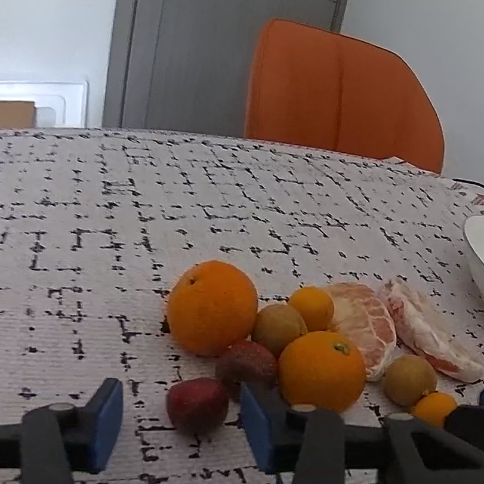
Question: Taking the large round orange at column 213, row 303 as the starting point, is the small dark red fruit at column 196, row 406 up or down in the frame?
Answer: down

Question: Is the small dark red fruit at column 196, row 406 narrow enough for the fingers, given they open to 0.47 inches? Write 1 for yes and 0 for no.
Answer: 0

